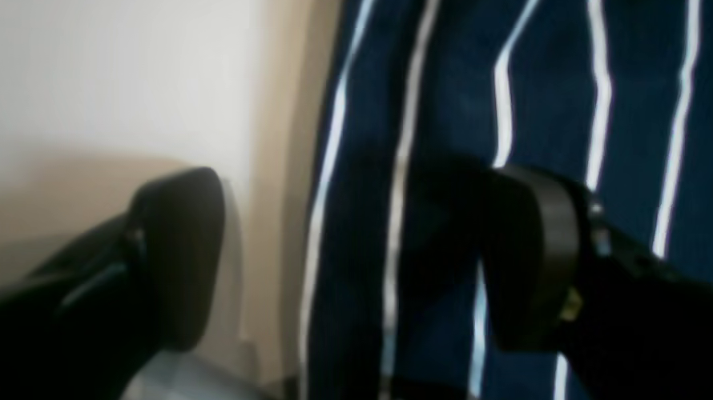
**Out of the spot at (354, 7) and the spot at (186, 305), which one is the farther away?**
The spot at (354, 7)

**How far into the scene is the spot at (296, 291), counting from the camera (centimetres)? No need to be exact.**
11 cm

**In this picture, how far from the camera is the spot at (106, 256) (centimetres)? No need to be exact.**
7 cm

